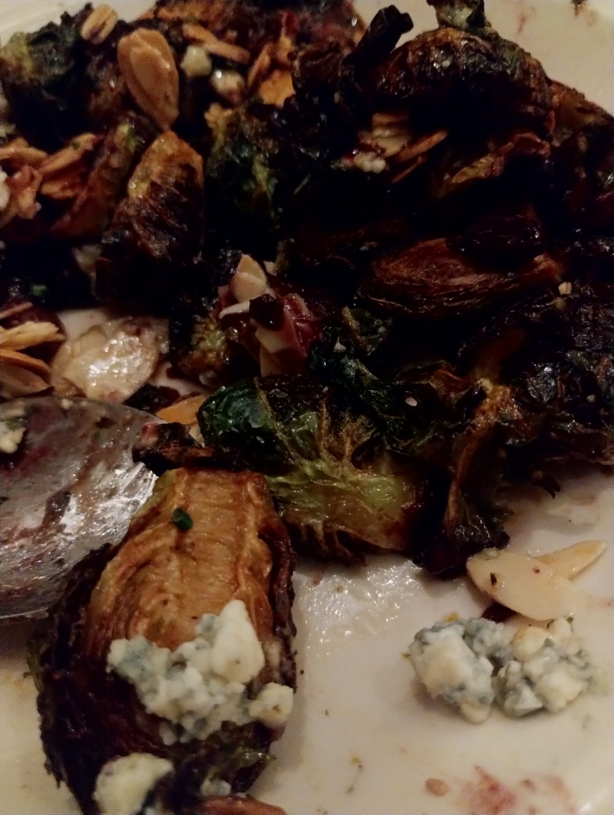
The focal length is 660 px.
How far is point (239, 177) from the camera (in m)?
0.14
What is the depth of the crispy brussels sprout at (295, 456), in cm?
12.4
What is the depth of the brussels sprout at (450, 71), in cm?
16.8
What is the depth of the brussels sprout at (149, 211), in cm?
14.3
